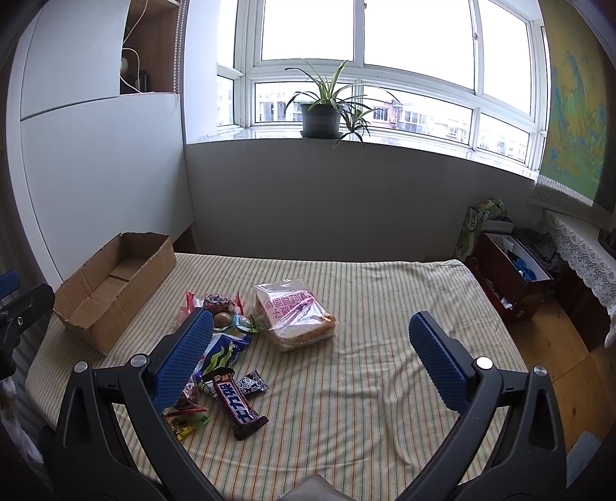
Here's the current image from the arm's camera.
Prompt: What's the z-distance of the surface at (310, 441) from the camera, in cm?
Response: approximately 17.8 centimetres

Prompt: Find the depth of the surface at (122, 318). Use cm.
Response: approximately 26.5 centimetres

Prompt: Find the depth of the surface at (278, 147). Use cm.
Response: approximately 73.7 centimetres

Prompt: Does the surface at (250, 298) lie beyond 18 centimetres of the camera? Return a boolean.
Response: true

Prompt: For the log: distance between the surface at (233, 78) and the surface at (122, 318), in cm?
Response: approximately 141.2 centimetres

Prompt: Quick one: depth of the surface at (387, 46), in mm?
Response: approximately 1056 millimetres

